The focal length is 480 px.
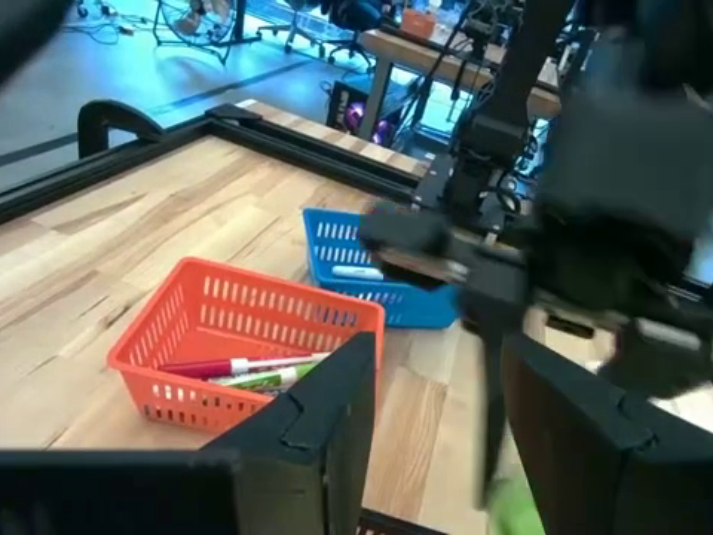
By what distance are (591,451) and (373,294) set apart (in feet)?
1.095

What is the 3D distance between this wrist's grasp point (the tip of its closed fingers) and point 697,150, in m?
0.083

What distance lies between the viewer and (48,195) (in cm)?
47.1

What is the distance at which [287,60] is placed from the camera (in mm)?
4312

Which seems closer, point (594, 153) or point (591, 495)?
point (591, 495)

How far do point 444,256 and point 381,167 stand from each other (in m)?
0.540

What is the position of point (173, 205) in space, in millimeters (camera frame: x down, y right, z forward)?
(-64, -190, 519)

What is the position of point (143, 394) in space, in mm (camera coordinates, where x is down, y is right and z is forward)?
(75, -125, 294)

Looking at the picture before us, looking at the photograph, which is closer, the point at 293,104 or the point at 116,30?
the point at 293,104

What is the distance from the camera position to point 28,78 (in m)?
2.811

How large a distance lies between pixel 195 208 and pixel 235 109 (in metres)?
0.276

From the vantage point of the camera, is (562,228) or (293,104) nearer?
(562,228)

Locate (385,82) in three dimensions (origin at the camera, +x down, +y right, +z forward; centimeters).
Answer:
(-72.4, 11.6, 188.8)

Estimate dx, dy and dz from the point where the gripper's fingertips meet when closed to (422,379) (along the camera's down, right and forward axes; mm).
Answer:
(72, 35, 282)

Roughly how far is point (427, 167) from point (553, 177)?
0.656 m

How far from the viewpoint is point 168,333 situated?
1.129 feet

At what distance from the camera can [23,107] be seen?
251.5 cm

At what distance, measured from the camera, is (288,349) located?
38.5 centimetres

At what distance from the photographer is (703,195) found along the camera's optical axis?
0.114m

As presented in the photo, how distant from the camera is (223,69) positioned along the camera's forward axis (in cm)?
375.5

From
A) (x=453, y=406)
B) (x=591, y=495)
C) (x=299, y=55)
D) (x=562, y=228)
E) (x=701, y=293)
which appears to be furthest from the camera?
(x=299, y=55)

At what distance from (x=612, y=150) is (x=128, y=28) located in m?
4.662

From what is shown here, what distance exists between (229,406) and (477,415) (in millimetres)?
192

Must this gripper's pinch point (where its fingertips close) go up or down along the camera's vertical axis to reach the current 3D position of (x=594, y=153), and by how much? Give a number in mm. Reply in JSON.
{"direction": "up", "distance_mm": 50}

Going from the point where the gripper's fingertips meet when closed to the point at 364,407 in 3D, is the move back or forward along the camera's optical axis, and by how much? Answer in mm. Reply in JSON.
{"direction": "back", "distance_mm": 23}

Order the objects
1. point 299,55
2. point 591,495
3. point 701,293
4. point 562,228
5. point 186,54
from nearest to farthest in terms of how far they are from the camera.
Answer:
1. point 591,495
2. point 562,228
3. point 701,293
4. point 186,54
5. point 299,55

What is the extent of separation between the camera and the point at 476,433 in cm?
35.5
